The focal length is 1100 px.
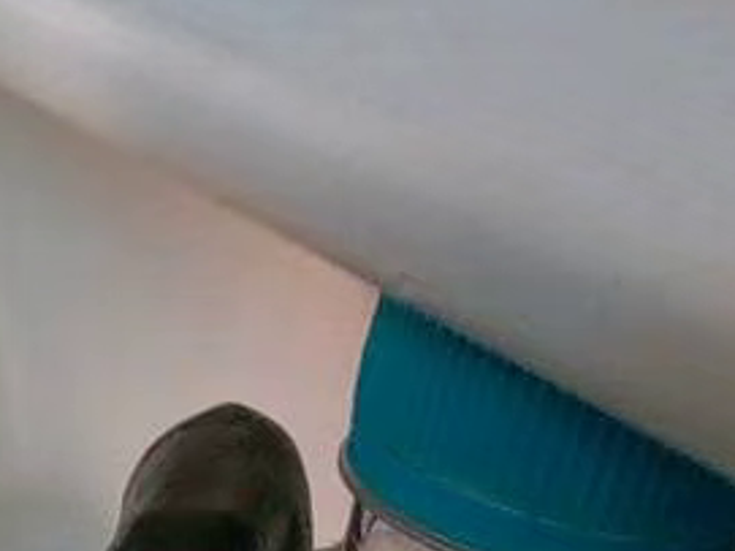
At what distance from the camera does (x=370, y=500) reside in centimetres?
7.5

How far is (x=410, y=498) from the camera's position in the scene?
72 millimetres

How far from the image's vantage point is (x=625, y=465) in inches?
2.87

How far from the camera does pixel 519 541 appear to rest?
7.0cm

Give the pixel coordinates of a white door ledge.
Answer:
(619, 158)

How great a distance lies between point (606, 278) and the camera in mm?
75

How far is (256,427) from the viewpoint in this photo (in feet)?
0.28

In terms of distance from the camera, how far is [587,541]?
71 millimetres

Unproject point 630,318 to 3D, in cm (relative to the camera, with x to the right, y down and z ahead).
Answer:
(1.8, 0.3, 7.6)

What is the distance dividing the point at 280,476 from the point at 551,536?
0.02 metres

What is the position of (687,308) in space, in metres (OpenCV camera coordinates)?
(0.023, 0.002, 0.078)

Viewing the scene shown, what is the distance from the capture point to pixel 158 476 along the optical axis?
8.1cm
